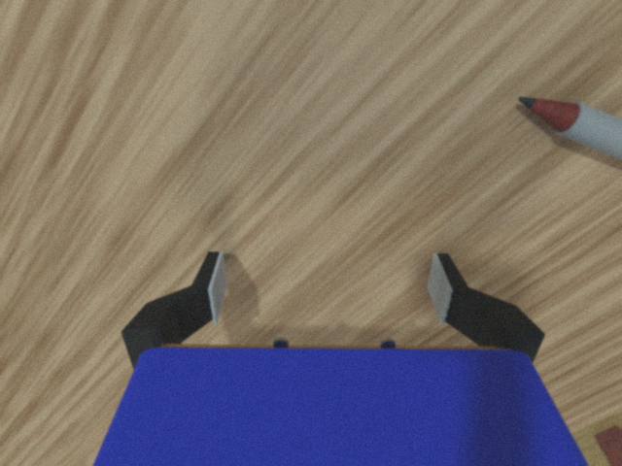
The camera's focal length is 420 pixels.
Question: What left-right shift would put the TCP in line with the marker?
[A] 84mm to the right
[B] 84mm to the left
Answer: A

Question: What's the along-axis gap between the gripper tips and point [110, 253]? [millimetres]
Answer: 11mm

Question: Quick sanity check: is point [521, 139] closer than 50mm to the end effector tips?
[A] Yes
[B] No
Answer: B

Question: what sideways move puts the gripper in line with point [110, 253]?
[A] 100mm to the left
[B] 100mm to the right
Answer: A

